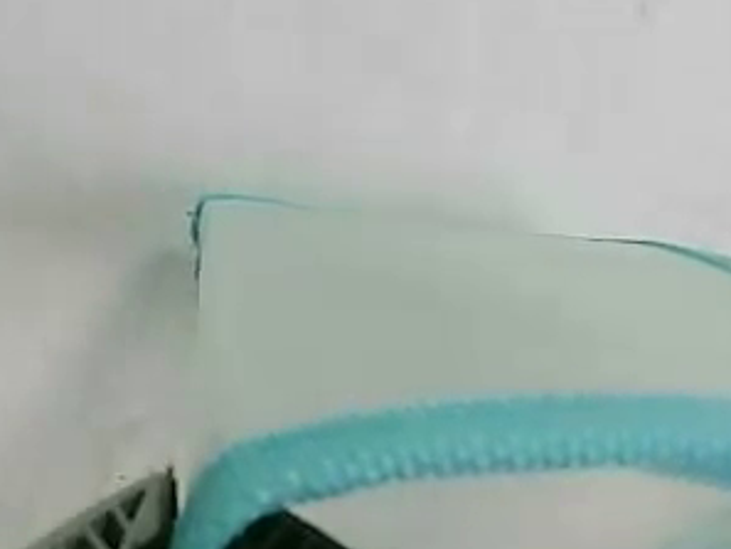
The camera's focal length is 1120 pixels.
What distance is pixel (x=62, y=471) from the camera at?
about 28.7 cm

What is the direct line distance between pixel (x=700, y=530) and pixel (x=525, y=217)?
about 9.4 cm

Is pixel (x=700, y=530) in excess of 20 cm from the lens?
yes

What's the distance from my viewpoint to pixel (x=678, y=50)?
about 32.6 cm

